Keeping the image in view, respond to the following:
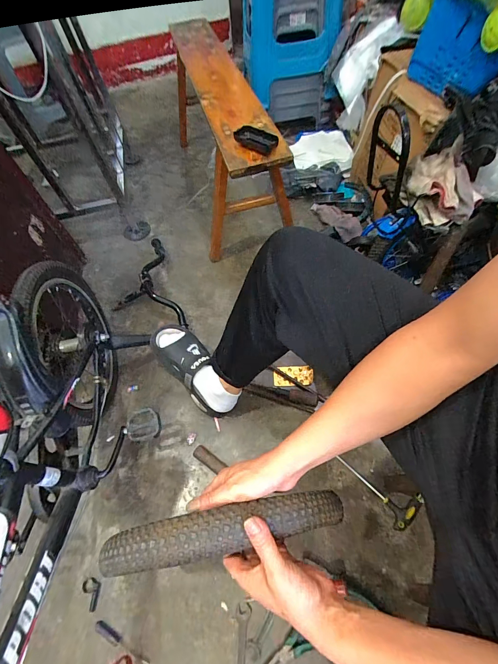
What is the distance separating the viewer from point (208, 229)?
1.207 m

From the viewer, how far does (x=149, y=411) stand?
2.346ft

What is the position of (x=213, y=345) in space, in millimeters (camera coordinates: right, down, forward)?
(-108, 41, 944)

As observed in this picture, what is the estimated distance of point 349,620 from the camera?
0.316 metres

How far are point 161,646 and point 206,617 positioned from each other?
0.317 ft

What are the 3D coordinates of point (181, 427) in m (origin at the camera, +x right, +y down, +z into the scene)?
(-0.177, 0.249, 0.805)

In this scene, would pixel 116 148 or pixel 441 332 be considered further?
pixel 116 148

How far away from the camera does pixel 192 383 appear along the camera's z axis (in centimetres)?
75.4

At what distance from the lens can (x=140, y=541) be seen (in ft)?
1.215

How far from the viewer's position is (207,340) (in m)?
0.955

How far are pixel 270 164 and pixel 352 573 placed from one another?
0.888 meters

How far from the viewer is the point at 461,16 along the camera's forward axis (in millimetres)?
626

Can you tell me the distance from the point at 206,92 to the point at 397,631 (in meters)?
1.122

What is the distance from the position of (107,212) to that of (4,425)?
95.9cm

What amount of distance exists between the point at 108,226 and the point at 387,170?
1.000 m

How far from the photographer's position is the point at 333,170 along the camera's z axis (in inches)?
48.24

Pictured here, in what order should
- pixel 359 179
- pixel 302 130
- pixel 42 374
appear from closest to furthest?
pixel 42 374 → pixel 359 179 → pixel 302 130

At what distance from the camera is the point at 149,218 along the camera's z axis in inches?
47.65

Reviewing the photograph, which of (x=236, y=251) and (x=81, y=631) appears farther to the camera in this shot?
(x=236, y=251)

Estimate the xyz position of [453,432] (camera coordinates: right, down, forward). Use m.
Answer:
(0.241, 0.118, 0.361)

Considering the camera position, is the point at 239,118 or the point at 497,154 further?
the point at 239,118

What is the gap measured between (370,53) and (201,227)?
2.490ft

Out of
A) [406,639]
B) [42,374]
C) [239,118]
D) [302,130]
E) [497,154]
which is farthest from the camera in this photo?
[302,130]
